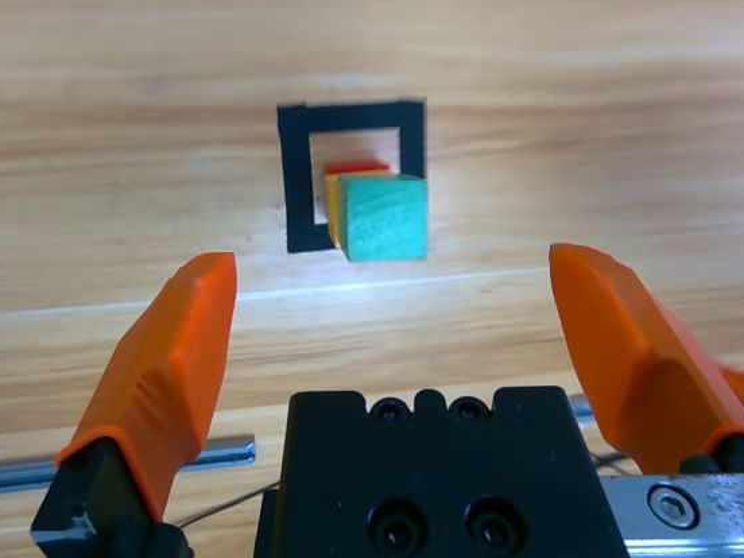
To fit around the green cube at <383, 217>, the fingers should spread 4 centimetres.
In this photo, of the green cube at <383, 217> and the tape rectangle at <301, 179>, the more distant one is the tape rectangle.
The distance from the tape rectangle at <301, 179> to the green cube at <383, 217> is 13 centimetres.
